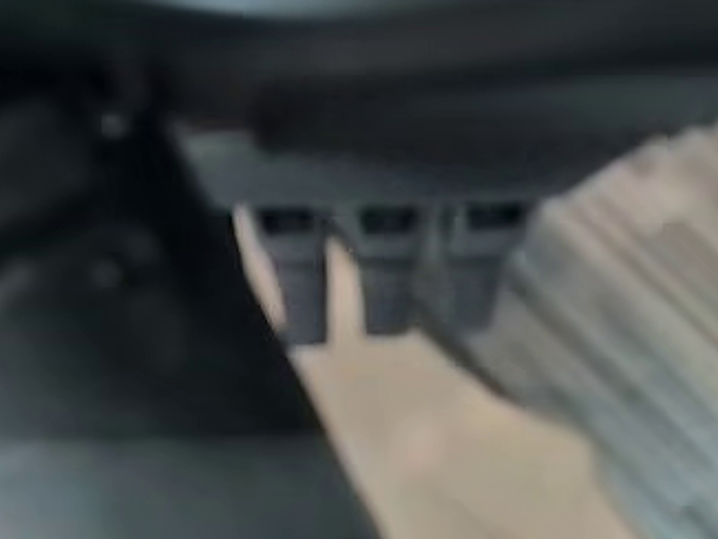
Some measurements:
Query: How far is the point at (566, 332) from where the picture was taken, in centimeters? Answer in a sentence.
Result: The point at (566, 332) sits 73.8 cm from the camera.
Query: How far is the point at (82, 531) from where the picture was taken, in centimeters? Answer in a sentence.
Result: The point at (82, 531) sits 6.3 cm from the camera.
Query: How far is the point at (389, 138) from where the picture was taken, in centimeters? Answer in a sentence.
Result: The point at (389, 138) sits 7.0 cm from the camera.
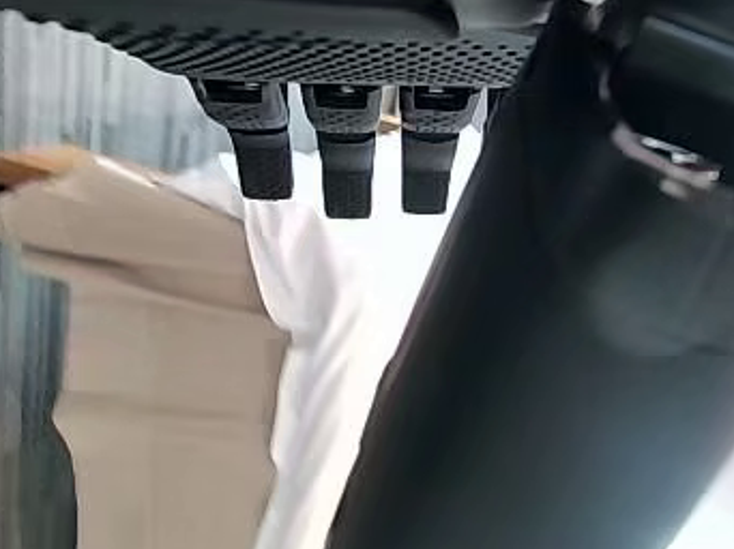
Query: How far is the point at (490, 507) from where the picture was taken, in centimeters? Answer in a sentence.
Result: The point at (490, 507) sits 7.8 cm from the camera.
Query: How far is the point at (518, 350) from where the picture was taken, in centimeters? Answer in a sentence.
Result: The point at (518, 350) sits 6.9 cm from the camera.
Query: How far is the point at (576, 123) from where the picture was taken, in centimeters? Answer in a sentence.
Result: The point at (576, 123) sits 6.0 cm from the camera.
